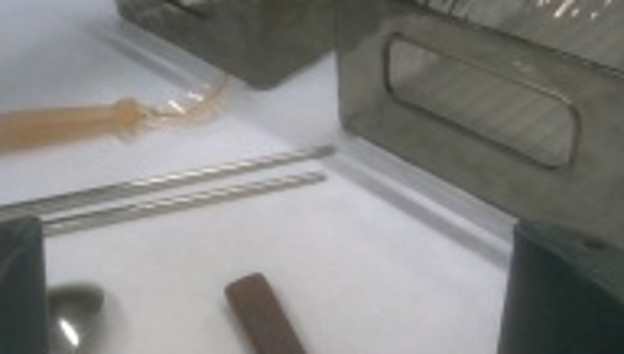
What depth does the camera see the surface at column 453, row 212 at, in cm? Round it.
30 cm.
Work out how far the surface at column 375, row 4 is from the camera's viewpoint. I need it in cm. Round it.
29 cm.
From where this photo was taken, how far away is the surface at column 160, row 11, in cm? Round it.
42 cm.
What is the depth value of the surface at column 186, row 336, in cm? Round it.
25 cm.
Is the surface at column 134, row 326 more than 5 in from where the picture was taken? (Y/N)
Y.
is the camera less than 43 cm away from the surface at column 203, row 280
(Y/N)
Y.
